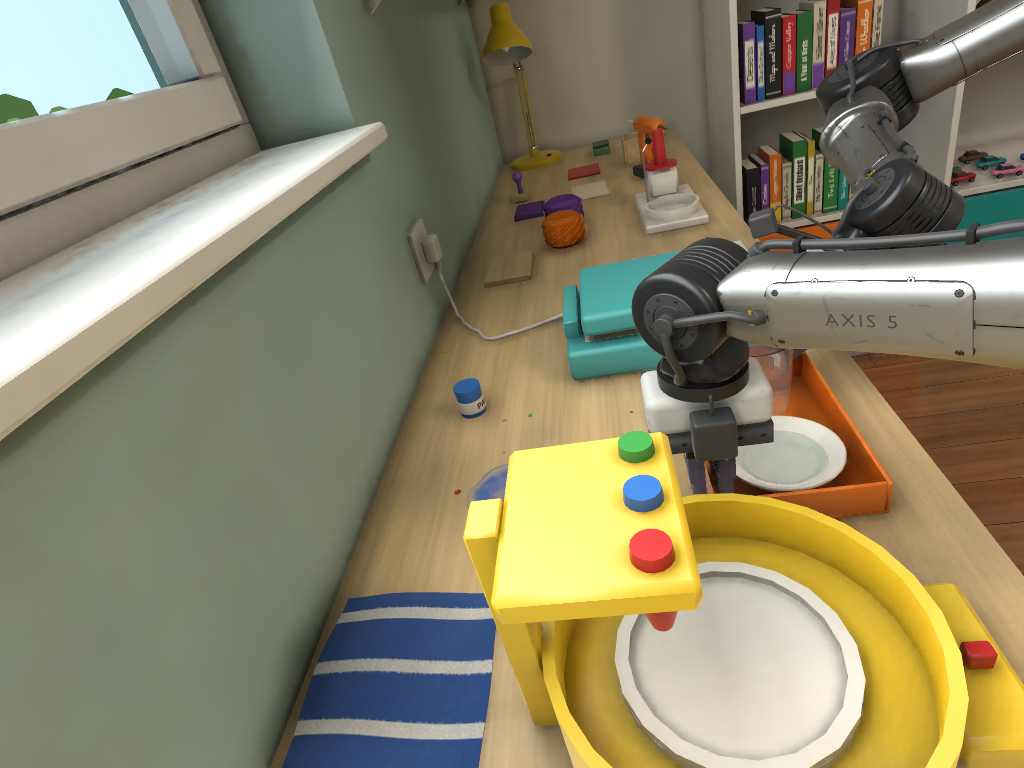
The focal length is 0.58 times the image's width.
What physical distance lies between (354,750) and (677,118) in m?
1.995

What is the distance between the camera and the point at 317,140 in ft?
2.552

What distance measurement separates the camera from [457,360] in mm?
929

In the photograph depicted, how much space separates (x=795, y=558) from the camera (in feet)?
1.498

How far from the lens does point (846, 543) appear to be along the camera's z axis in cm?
42.0

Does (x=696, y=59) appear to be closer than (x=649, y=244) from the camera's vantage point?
No

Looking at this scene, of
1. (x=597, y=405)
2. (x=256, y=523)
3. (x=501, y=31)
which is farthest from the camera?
(x=501, y=31)

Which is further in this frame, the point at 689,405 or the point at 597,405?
the point at 597,405

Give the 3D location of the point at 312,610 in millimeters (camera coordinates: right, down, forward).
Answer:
(-177, 200, 538)

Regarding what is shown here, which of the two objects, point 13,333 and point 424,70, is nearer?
point 13,333

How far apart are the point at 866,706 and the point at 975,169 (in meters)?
1.994

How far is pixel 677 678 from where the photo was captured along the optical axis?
39.2 centimetres

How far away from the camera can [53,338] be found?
29.2 cm

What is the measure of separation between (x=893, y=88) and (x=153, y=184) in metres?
0.877

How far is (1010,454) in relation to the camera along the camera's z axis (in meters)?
1.502

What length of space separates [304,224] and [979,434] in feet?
5.712

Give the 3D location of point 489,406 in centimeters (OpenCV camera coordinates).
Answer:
(-3.0, 3.0, 79.8)

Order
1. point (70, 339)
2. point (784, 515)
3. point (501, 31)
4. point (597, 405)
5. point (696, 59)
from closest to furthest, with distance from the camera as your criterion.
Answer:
1. point (70, 339)
2. point (784, 515)
3. point (597, 405)
4. point (501, 31)
5. point (696, 59)

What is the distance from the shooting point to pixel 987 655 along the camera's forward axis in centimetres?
35.6

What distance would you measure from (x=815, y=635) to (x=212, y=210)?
0.550 meters

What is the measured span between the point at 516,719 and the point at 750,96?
5.456 feet

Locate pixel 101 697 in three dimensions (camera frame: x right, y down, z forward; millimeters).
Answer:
(-221, 169, 328)

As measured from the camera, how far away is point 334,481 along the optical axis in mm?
611
